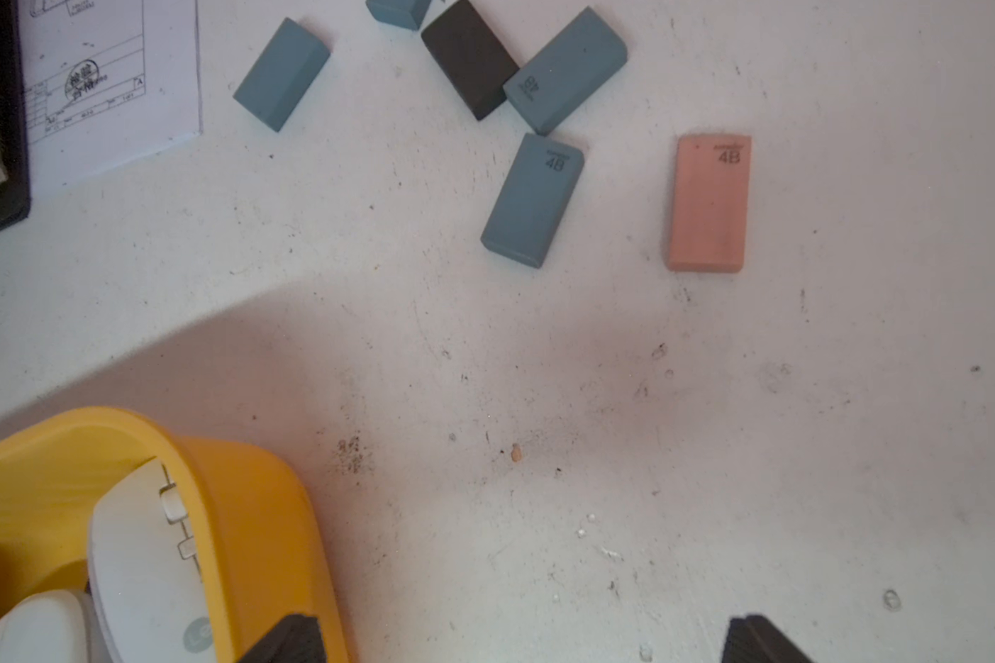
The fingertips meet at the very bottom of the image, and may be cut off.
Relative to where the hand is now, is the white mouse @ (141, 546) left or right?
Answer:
Left.
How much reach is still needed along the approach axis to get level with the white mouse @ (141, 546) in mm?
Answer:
Still 56mm.
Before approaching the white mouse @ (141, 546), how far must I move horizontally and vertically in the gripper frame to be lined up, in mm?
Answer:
The gripper should go 134mm to the left and 33mm down.
